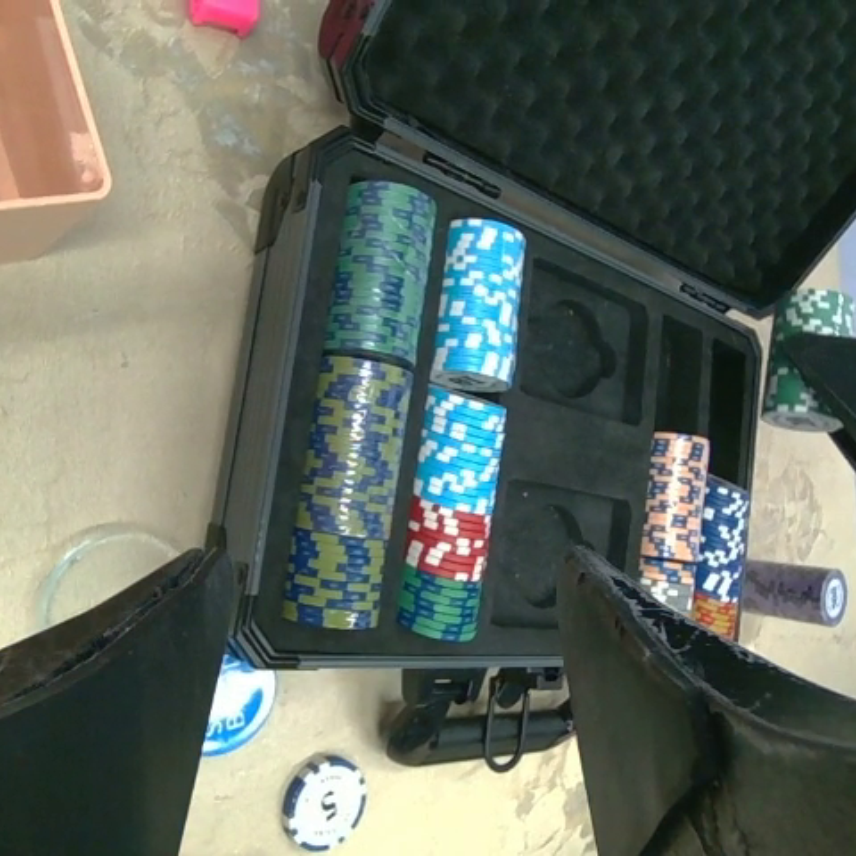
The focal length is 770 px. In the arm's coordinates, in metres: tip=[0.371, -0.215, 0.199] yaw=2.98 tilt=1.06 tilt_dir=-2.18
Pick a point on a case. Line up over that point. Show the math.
Case: at (685, 132)
Spot straight below the gripper: (113, 528)
Error right in the image ≈ 0.252 m
Error up in the image ≈ 0.201 m
Image right, in the arm's axes = (cos(yaw), sin(yaw)) = (cos(2.98), sin(2.98)) = (-0.987, 0.161)
Image up, in the arm's axes = (-sin(yaw), cos(yaw)) = (-0.161, -0.987)
Move = error right · image right + error up · image up = 0.252 · (-0.987, 0.161) + 0.201 · (-0.161, -0.987) = (-0.281, -0.158) m
New position = tip + move = (0.371, -0.215) + (-0.281, -0.158) = (0.090, -0.373) m
Distance to move = √((-0.281)² + (-0.158)²) = 0.322 m
Already lined up (within 0.02 m)? 0.322 ≥ 0.02, so no
